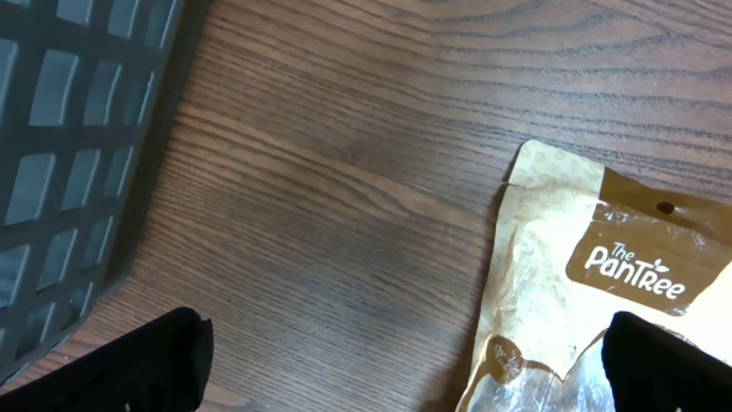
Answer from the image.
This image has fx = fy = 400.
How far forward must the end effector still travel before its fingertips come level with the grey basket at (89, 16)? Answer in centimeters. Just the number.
8.2
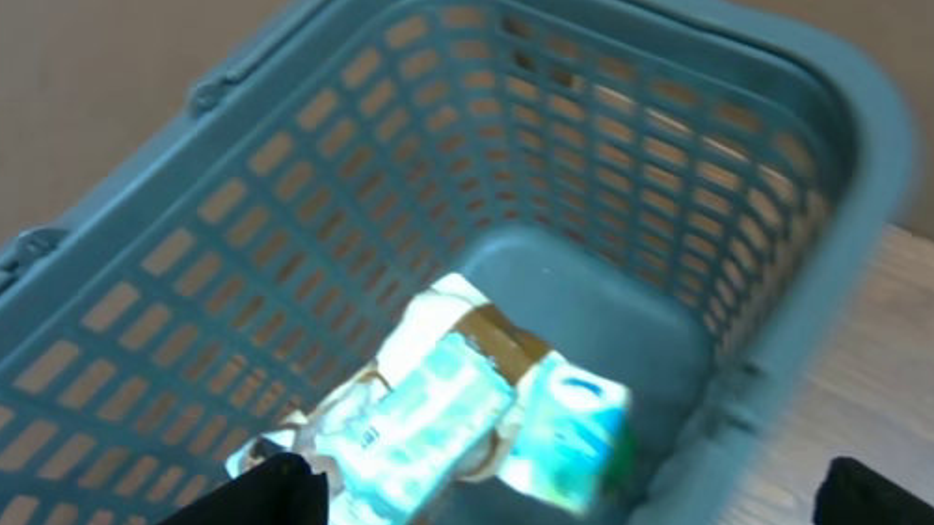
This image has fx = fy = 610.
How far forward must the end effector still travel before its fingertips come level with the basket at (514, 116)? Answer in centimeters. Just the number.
34.8
